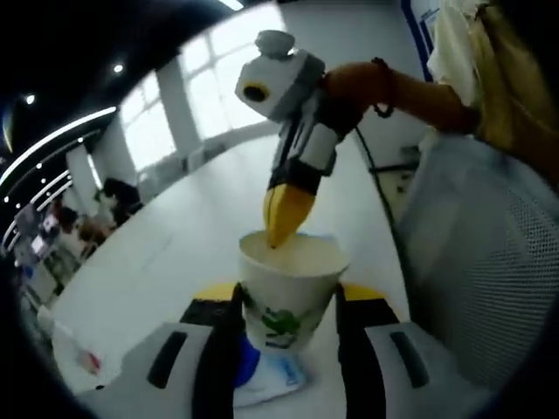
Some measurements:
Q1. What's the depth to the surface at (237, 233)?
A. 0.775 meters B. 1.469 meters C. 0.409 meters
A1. C.

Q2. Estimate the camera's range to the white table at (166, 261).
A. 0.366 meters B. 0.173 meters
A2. A.

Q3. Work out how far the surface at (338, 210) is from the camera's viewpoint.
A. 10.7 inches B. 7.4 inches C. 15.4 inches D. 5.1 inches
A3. C.

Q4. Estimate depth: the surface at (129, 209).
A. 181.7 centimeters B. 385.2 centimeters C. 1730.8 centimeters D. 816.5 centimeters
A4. A.

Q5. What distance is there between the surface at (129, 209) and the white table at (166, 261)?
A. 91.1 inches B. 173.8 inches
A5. A.

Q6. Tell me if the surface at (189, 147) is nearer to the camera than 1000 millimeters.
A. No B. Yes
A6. A.

